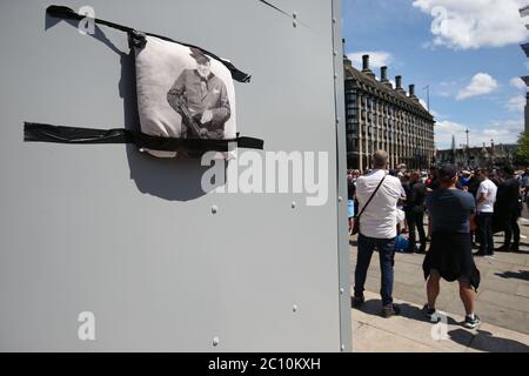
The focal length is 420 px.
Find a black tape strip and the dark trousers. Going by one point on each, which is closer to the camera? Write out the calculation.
Black tape strip: pixel (129, 136), depth ≈ 180.5 cm
Dark trousers: pixel (383, 264), depth ≈ 444.8 cm
Compare the depths: 180.5 < 444.8
Closer: black tape strip
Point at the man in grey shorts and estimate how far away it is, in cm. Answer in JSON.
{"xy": [450, 246], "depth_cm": 418.8}
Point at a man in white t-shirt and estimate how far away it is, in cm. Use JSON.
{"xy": [377, 229], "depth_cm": 441.3}
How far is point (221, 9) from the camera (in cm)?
207.1
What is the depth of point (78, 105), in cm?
170.8
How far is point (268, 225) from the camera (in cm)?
223.3
